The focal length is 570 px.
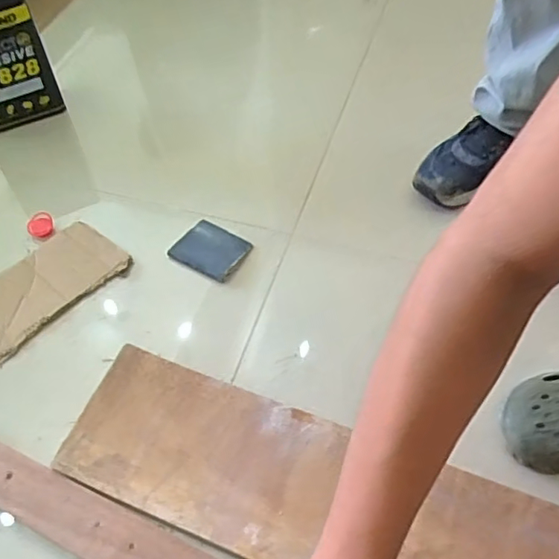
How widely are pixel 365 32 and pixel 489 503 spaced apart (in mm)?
1177

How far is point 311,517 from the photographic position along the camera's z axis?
2.048 feet

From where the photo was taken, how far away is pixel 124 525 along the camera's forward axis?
62.2cm

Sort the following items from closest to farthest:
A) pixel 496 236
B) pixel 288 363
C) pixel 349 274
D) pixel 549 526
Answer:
pixel 496 236 < pixel 549 526 < pixel 288 363 < pixel 349 274

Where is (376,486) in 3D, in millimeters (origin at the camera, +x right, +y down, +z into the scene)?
(55, 118, 323)

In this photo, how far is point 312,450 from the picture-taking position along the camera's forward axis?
2.229 feet

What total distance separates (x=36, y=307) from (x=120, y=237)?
1.897 ft

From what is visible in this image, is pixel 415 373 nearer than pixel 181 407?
Yes

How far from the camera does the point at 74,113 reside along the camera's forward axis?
1.17 m

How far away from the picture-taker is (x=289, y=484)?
0.66 m

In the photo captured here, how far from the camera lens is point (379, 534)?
33.2 centimetres

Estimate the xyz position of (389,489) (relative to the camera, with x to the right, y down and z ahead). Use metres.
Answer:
(0.062, 0.119, 0.321)

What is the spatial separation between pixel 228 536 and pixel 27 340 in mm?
405

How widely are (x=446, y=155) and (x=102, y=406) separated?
2.113 feet

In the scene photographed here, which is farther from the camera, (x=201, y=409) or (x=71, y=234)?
(x=71, y=234)

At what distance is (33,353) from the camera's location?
0.79m

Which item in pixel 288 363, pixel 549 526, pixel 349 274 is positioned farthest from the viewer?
pixel 349 274

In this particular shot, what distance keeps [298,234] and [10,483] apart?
543 mm

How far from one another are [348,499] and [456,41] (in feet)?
3.71

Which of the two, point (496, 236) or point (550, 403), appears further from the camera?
point (550, 403)

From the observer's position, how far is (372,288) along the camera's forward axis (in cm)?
83.7

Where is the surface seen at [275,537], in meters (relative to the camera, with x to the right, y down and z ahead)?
(-0.004, 0.282, 0.612)

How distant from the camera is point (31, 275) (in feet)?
2.80
